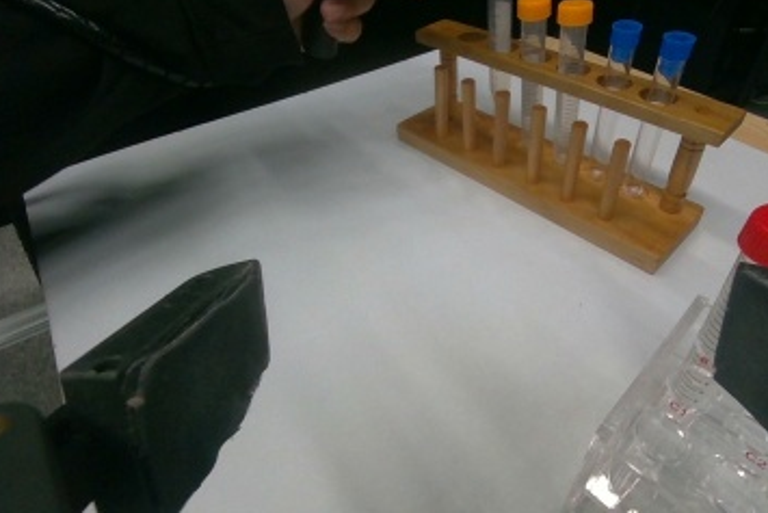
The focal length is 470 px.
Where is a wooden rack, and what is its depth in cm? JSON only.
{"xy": [637, 226], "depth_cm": 30.4}
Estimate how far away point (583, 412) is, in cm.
23.1
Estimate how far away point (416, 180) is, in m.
0.371
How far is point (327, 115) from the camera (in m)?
0.451
